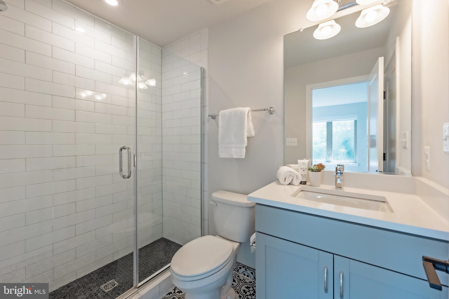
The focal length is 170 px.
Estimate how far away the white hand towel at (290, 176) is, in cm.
134.5
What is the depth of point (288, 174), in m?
1.279
